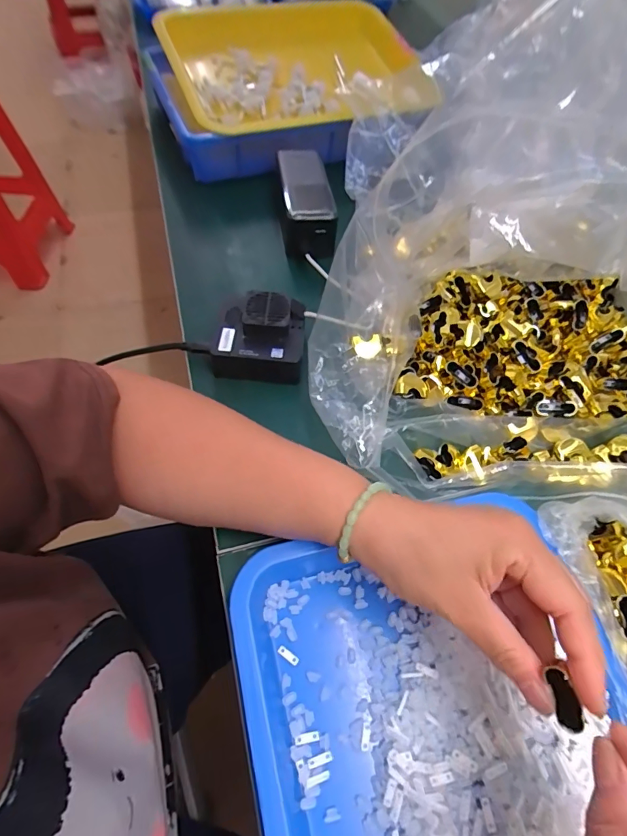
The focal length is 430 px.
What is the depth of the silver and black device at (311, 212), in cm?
49.0
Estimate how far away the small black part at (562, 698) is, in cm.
20.3
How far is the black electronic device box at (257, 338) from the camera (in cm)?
38.9
